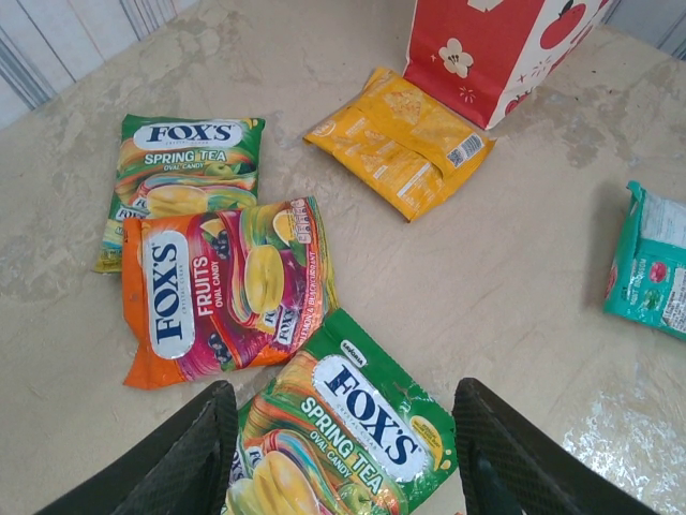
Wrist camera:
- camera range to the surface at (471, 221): 382 millimetres
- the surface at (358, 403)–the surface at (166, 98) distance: 362 millimetres
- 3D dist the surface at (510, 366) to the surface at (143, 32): 516 millimetres
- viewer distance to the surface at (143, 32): 472 millimetres
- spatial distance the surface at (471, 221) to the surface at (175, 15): 418 millimetres
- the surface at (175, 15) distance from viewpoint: 490 millimetres
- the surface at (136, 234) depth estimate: 334 millimetres
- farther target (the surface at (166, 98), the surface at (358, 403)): The surface at (166, 98)
